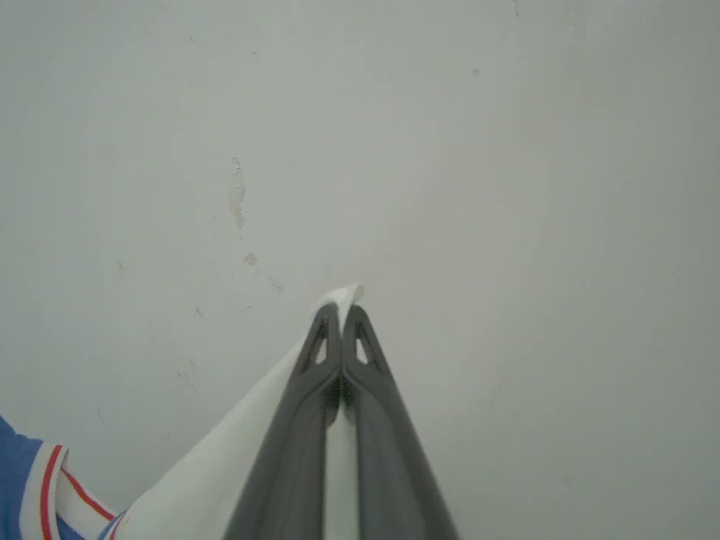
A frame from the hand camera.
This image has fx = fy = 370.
In the real scene, the surface at <532, 351> and the surface at <539, 48> are separated by 34cm, point to point.
The estimated depth of the surface at <124, 364> from the camera is 47cm.
Of the surface at <539, 48> and the surface at <67, 349>, the one in front from the camera's view is the surface at <539, 48>.
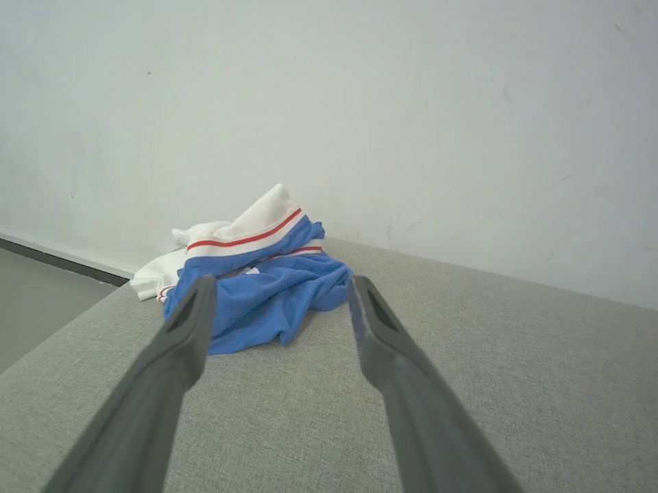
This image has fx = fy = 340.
In the real scene, the surface at <308, 232> and the surface at <305, 296> are separated by 10cm, point to point.
The estimated depth of the surface at <581, 133> from the camera is 50cm.
Of the surface at <5, 352> and the surface at <308, 232>, the one in front from the camera's view is the surface at <308, 232>.
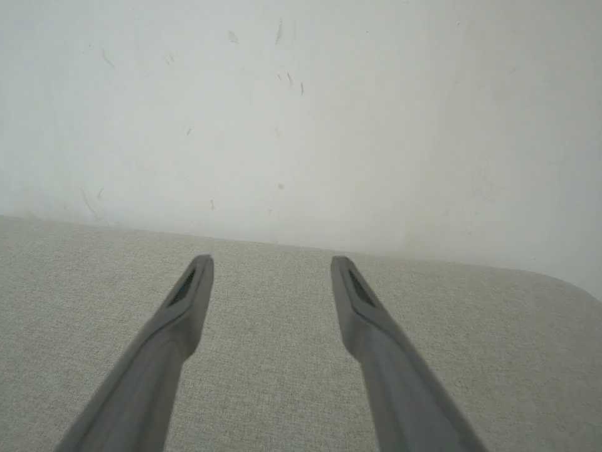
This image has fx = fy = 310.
In the real scene, the surface at <498, 186> and the surface at <22, 422> are separated by 58cm, point to point.
The estimated depth of the surface at <416, 147> from the camera is 45cm.
Of the surface at <214, 395> and the surface at <498, 186>, the one in front from the camera's view is the surface at <214, 395>.
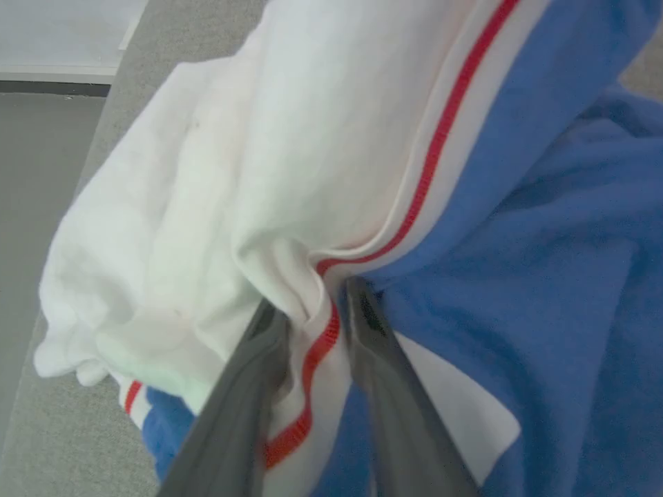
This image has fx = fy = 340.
In the real scene, the surface at <13, 295> and the surface at <29, 180> are separated by 21cm, point to point.
The estimated depth of the surface at <29, 180> from the camera is 62cm.
